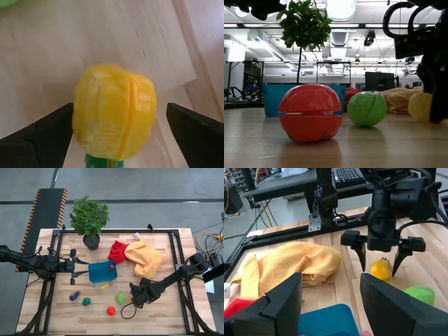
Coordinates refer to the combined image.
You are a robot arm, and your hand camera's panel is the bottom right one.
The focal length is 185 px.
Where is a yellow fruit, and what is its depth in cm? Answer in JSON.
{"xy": [380, 267], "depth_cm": 54.6}
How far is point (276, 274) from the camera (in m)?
0.58
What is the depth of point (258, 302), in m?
0.07
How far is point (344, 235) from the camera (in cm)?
48.2
